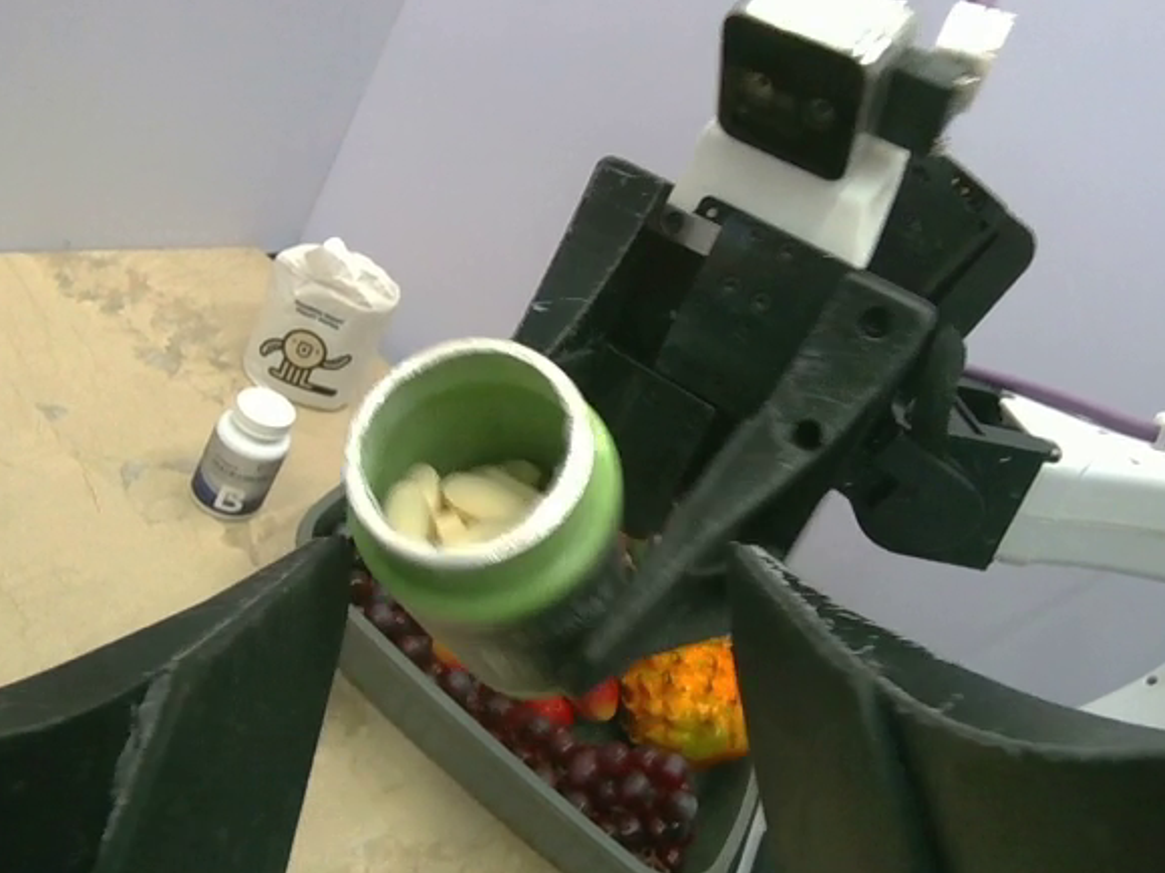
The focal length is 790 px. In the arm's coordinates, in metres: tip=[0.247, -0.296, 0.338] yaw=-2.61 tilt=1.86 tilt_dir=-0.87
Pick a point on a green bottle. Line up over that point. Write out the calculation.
Green bottle: at (514, 600)
Spot straight below the gripper: (534, 570)
Offset right in the image ~ -0.005 m
Offset up in the image ~ -0.014 m
Image right, in the arm's axes = (cos(yaw), sin(yaw)) = (cos(-2.61), sin(-2.61)) = (-0.862, -0.507)
Image up, in the arm's axes = (-sin(yaw), cos(yaw)) = (0.507, -0.862)
Move = offset right * image right + offset up * image up = -0.005 * (-0.862, -0.507) + (-0.014) * (0.507, -0.862) = (-0.003, 0.015) m
Target = tip + move = (0.247, -0.296) + (-0.003, 0.015) = (0.244, -0.281) m
Distance to move = sqrt((-0.003)**2 + 0.015**2) = 0.015 m
Lined up before moving (within 0.02 m)? 0.015 < 0.02, so yes
